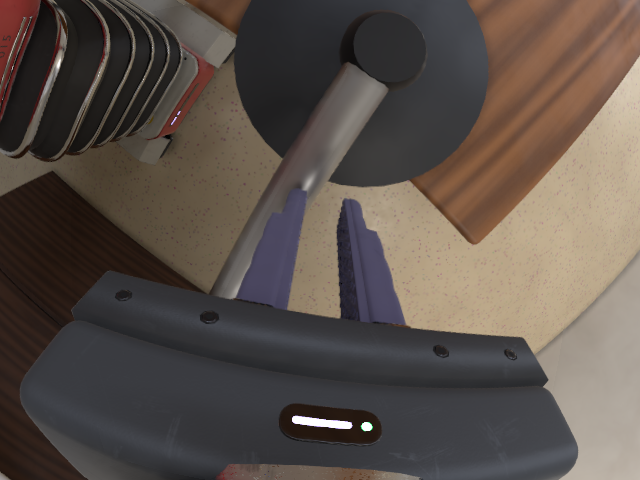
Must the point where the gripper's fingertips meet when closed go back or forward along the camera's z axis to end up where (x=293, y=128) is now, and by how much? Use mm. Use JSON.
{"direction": "forward", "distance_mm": 55}

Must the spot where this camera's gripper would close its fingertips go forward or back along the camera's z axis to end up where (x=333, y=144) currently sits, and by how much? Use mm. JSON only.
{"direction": "back", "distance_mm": 19}

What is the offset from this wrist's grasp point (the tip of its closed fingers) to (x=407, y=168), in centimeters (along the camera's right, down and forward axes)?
(8.0, -4.8, 7.6)

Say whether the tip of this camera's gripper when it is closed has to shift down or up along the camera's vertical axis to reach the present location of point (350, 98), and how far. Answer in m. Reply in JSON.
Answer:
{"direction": "up", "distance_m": 0.065}

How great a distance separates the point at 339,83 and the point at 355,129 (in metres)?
0.03

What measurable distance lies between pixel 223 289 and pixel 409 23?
22.8 cm

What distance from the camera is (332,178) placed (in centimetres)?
29.1

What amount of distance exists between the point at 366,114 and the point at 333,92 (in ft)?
0.08

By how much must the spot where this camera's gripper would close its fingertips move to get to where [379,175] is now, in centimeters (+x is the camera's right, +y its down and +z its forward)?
(5.4, -4.1, 7.9)

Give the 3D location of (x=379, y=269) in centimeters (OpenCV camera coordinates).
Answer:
(2.4, 1.2, 12.8)

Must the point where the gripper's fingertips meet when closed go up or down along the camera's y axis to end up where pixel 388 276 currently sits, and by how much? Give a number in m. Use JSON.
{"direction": "down", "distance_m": 0.034}

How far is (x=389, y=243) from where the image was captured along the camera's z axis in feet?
4.04

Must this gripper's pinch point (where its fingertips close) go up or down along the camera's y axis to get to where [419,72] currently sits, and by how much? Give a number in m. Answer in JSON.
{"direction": "up", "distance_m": 0.084}

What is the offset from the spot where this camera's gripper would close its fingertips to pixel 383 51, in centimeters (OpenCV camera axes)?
(3.6, -9.1, -4.7)

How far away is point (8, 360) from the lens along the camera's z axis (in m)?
0.52

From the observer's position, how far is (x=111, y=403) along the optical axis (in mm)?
43

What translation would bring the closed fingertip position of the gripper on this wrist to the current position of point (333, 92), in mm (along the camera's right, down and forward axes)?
(7, -71, -29)

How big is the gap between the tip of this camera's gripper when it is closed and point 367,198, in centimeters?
96.6

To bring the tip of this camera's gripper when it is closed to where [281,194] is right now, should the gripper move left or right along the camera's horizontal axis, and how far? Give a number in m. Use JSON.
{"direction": "left", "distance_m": 0.027}

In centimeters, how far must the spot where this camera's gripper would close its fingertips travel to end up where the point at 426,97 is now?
13.8
